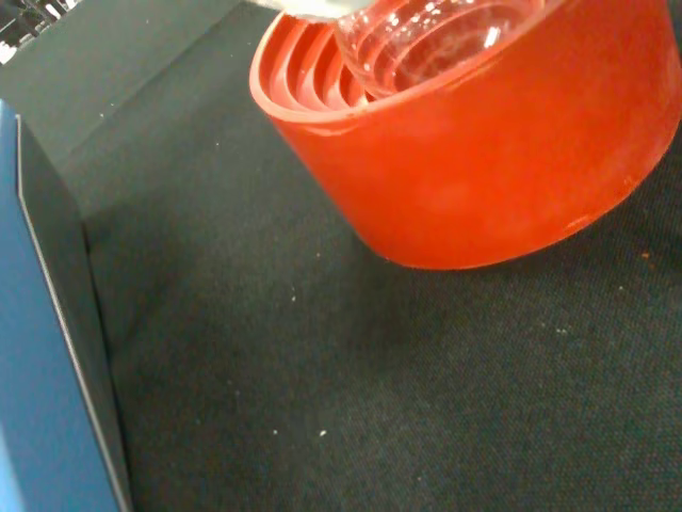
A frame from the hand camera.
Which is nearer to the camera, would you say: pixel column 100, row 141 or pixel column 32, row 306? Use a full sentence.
Of pixel column 100, row 141 and pixel column 32, row 306, the camera is closer to pixel column 32, row 306.
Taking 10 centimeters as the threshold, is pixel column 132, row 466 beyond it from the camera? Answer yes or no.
yes
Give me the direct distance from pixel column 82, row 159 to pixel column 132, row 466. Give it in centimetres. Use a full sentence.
As the crow flies, pixel column 82, row 159 to pixel column 132, row 466 is 21.1 centimeters.
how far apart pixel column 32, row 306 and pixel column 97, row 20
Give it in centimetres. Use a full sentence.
Measured in 3D, the distance from pixel column 32, row 306 to pixel column 97, row 20 is 43.6 centimeters.
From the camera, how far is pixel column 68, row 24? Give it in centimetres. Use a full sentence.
The camera sees pixel column 68, row 24 at a depth of 57.2 centimeters.
